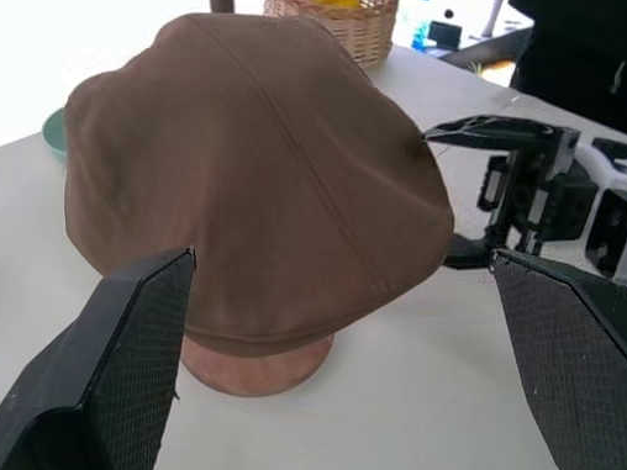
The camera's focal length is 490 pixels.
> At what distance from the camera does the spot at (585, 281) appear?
Roughly 0.078 m from the viewpoint.
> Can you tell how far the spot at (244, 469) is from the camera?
Around 0.329 m.
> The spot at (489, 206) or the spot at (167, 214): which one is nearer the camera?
The spot at (167, 214) sits closer.
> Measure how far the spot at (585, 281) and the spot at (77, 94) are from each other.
0.240 m
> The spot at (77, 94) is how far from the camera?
About 0.237 m from the camera.
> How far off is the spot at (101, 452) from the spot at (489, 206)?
About 0.306 m apart.
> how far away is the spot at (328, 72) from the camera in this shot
I'd say 0.236 m.
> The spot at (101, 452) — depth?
Looks like 0.061 m.
